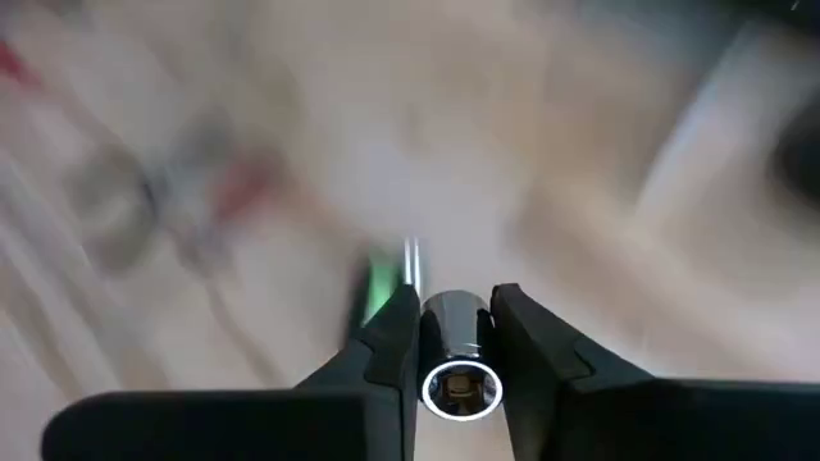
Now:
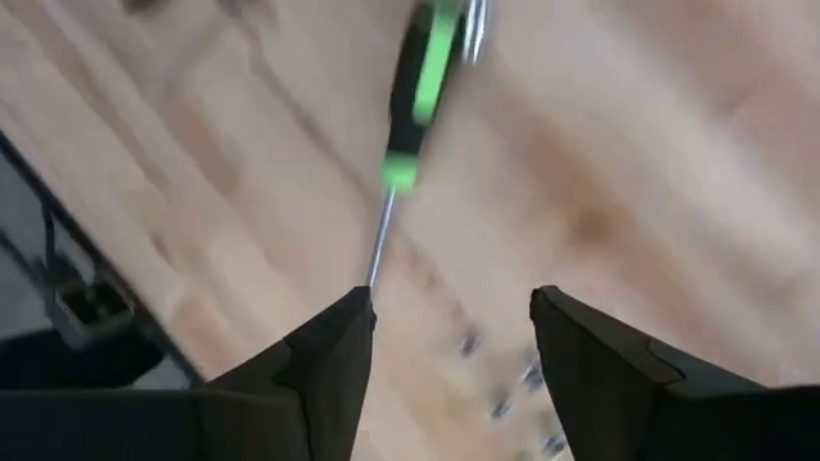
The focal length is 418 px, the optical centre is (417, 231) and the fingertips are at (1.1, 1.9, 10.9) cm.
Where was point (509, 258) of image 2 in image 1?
out of view
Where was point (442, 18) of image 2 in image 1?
[380, 277]
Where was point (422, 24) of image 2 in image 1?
[363, 285]
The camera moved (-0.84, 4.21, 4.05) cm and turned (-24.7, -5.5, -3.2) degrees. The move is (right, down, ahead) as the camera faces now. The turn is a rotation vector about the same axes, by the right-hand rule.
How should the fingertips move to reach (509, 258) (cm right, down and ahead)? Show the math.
Match in image 1: out of view, so can't triangulate
Depth by eye ≈ 25.9 cm
Right of the camera = (x − centre x) × depth / focal length = (509 − 417) × 25.9 / 418 = 5.7 cm
Down from the camera = (y − centre y) × depth / focal length = (258 − 231) × 25.9 / 418 = 1.7 cm
Offset = (right, down, depth) − fingertips = (5.7, 1.7, 25.9) − (1.1, 1.9, 10.9) = (4.6, -0.2, 15.0) cm
Would the fingertips close on that exact spot? no
